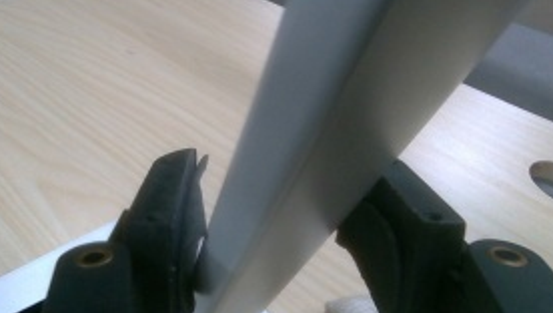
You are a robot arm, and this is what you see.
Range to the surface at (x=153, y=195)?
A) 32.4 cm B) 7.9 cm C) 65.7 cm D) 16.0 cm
B
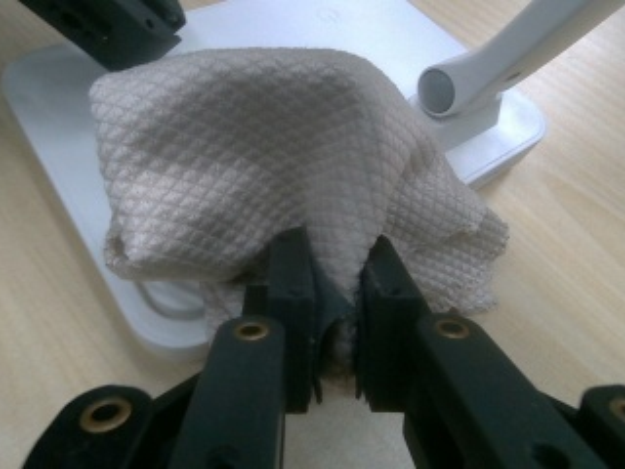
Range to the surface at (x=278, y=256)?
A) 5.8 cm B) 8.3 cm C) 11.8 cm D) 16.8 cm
B
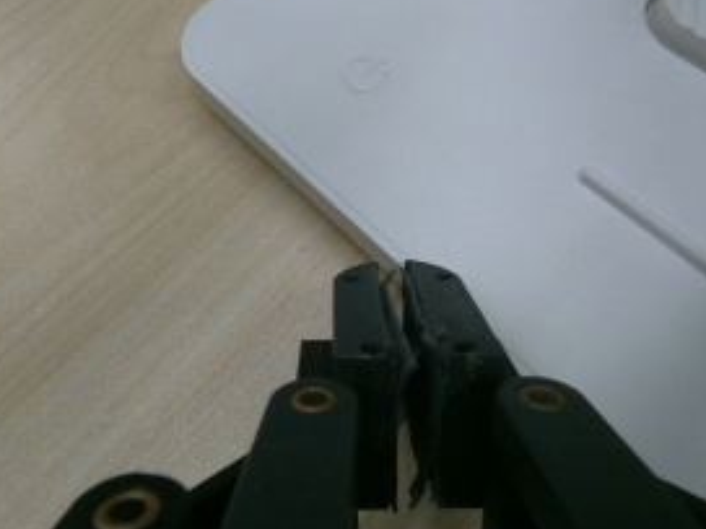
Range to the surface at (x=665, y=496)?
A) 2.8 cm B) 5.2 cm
B
